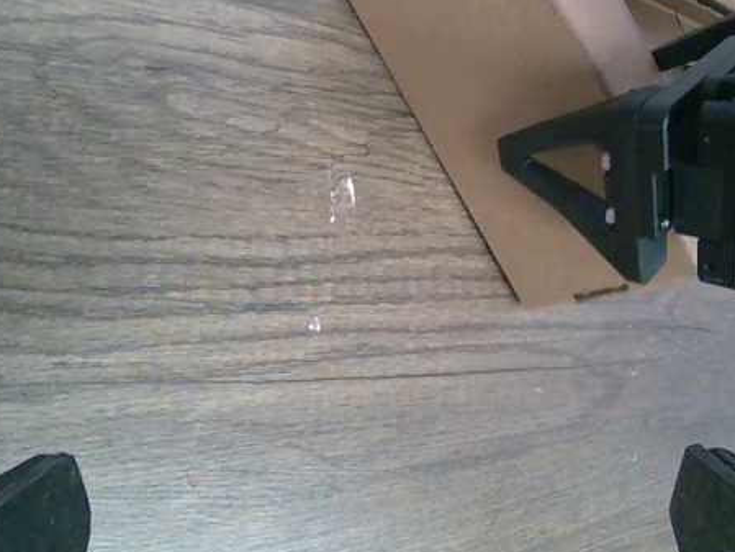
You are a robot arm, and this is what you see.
### What depth does the camera see the spot at [472, 135] at, in metres?
approx. 0.292 meters

### At what distance from the camera does the spot at [419, 313] appear, in metres?
approx. 0.296 meters

### Is the spot at [645, 521] more remote from the camera than the spot at [61, 354]?
yep

### distance from the spot at [419, 313] to the spot at [61, 354], in metres?
approx. 0.151 meters

